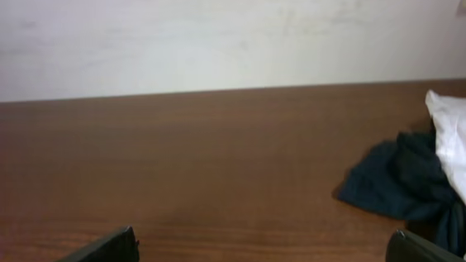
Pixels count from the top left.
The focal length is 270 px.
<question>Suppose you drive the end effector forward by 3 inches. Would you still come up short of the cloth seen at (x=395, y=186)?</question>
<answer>yes</answer>
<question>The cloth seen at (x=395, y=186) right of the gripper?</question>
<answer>yes</answer>
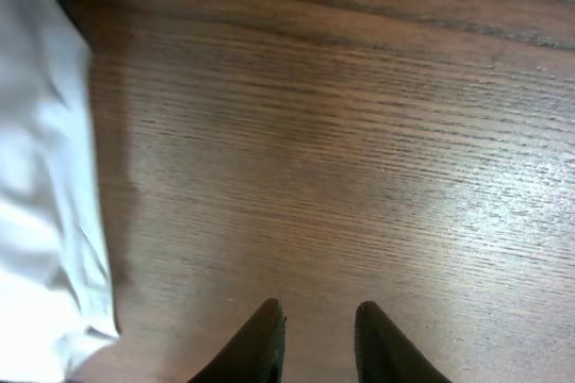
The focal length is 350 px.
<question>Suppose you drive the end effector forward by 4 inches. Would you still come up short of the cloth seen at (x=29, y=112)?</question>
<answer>no</answer>
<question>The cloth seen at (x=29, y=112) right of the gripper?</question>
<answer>no</answer>
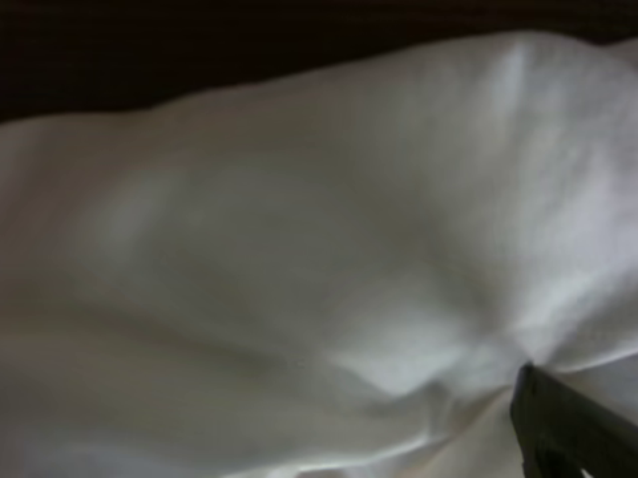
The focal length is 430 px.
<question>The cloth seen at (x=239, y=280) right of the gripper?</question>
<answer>no</answer>
